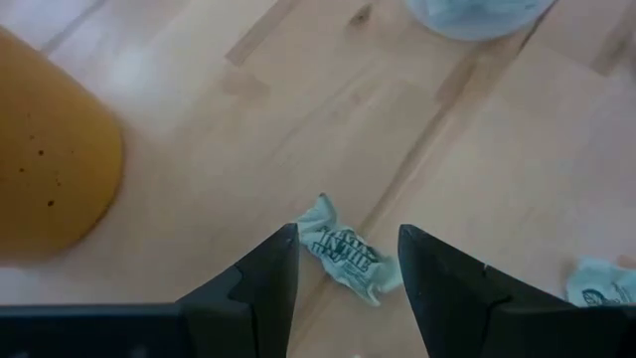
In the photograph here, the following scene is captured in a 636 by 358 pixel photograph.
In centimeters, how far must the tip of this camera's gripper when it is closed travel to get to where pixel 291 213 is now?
5.3

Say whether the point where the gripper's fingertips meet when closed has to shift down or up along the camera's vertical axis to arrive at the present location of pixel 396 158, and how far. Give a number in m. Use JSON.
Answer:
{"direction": "up", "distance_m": 0.031}

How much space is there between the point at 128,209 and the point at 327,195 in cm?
10.0

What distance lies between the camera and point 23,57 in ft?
0.39

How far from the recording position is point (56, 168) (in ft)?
0.41

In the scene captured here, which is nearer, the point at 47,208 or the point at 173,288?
the point at 47,208

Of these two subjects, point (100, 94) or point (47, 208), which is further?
point (100, 94)

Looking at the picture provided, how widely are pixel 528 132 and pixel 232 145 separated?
151 millimetres

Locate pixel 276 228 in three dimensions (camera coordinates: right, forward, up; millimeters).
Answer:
(-21, 155, -22)

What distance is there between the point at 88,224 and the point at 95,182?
0.87 inches

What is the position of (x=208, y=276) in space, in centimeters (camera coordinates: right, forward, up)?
(-5.3, 15.0, -4.4)

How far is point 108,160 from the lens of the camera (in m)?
0.15

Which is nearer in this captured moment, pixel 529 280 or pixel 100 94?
pixel 529 280

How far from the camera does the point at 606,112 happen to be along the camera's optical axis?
6.38 inches

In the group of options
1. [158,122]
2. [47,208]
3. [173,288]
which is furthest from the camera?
[158,122]

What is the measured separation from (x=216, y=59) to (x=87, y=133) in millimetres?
76

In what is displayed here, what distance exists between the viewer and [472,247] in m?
0.15

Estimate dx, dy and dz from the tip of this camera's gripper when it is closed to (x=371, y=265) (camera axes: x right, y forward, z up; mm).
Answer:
(12, 32, -18)

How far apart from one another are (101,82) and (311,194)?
0.450 feet

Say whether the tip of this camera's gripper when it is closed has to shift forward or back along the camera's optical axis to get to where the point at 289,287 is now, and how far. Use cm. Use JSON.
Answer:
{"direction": "back", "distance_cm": 2.3}

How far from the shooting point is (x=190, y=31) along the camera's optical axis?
0.614 feet

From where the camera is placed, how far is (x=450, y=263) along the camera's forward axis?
76 millimetres

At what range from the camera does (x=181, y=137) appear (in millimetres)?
170

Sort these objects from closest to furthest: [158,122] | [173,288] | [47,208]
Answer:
[47,208] → [173,288] → [158,122]

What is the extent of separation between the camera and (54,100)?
126mm

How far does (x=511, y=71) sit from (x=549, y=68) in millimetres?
20

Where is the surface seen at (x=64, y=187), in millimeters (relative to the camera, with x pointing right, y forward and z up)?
(-105, 131, -2)
